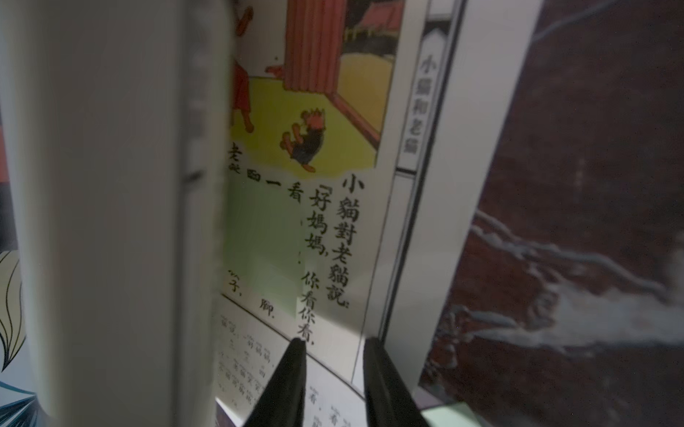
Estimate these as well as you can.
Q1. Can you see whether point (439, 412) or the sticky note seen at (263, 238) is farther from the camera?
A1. sticky note seen at (263, 238)

